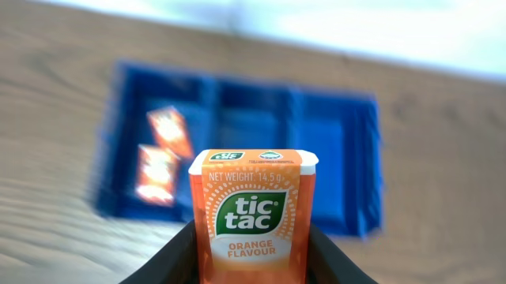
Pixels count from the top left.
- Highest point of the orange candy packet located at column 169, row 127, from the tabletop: 1.8 centimeters
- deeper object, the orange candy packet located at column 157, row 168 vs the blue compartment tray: the blue compartment tray
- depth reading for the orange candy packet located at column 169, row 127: 32.1 centimeters
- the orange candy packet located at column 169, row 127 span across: 3.9 centimeters
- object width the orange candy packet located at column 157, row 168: 4.7 centimeters
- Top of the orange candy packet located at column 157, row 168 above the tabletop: 3.1 centimeters
